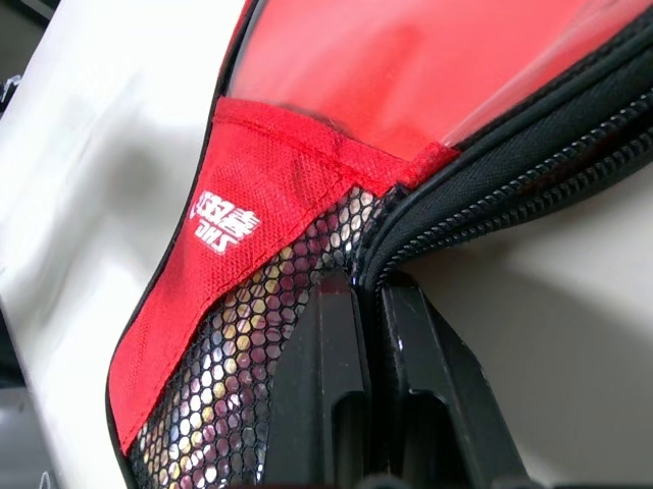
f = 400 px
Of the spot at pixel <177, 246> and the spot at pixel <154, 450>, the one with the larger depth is the spot at pixel <177, 246>.
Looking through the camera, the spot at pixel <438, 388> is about 61mm away.
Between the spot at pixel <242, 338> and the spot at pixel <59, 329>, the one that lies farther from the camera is the spot at pixel <59, 329>.
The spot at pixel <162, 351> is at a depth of 128mm.
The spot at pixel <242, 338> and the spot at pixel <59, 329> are 224mm apart.
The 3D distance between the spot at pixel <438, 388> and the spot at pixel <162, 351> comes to 96mm.
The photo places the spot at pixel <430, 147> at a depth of 81mm.
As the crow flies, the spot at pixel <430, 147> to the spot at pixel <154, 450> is 114mm.
